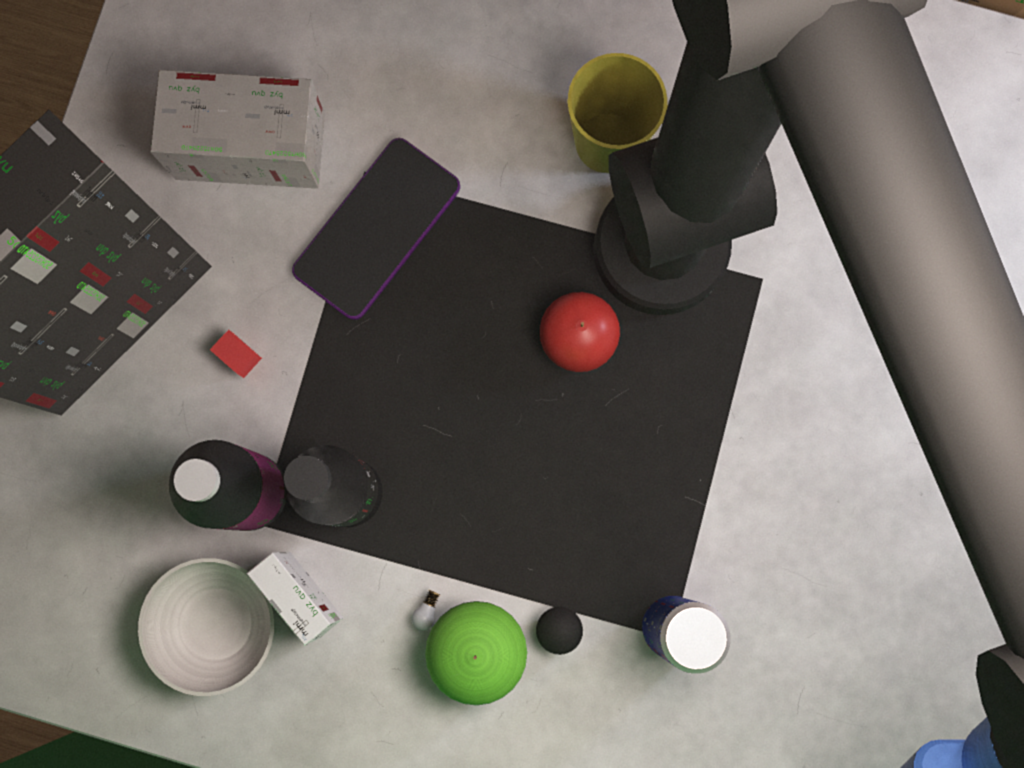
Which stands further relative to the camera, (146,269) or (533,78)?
(533,78)

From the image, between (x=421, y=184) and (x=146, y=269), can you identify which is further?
(x=421, y=184)

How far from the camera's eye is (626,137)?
1.120 m

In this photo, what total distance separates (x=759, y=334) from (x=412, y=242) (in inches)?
12.50

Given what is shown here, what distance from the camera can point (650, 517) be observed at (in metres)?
1.079

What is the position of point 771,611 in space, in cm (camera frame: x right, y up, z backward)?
(22.3, -19.5, -106.9)

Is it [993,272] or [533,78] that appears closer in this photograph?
[993,272]

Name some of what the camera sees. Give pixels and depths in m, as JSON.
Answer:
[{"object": "block", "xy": [236, 354], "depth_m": 1.071}, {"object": "phone", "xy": [376, 228], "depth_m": 1.102}]

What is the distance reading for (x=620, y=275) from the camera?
3.513ft

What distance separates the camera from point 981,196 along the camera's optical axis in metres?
1.119

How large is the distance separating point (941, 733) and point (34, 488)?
806 millimetres

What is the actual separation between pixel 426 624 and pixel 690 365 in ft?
1.052

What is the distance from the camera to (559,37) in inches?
44.71

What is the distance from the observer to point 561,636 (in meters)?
1.026

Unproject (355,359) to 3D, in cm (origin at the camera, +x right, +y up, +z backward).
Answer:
(-13.8, 2.2, -109.5)

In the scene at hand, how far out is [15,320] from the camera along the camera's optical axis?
0.877 metres

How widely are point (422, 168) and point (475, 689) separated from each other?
1.490 ft

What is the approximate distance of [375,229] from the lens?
3.616ft
